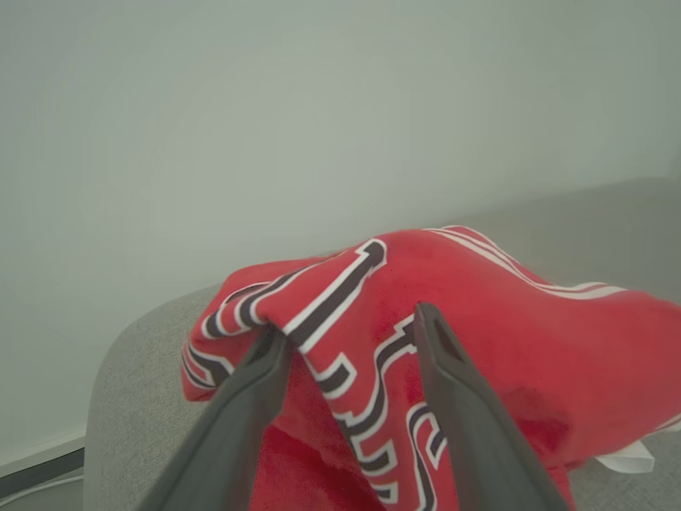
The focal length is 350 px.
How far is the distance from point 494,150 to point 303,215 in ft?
1.127

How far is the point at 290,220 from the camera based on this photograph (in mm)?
485

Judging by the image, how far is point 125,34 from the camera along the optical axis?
0.332 meters

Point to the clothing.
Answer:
(499, 319)

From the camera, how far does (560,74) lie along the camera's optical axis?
1.866 feet

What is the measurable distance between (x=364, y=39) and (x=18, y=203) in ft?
1.374

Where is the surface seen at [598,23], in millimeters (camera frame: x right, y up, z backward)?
(400, 363, -544)

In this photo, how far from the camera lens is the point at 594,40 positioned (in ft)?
1.813

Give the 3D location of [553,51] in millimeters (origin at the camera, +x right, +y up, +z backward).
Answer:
(330, 318, -550)

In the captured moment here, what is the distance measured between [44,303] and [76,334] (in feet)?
0.172

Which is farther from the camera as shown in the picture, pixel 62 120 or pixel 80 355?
pixel 80 355

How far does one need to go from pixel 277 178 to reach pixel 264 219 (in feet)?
0.183

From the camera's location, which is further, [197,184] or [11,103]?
[197,184]

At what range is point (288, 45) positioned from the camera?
408 millimetres

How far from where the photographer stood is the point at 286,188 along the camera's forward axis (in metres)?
0.471

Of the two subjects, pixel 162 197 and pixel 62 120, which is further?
pixel 162 197

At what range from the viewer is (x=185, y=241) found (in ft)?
1.439

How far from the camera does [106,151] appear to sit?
0.368 m
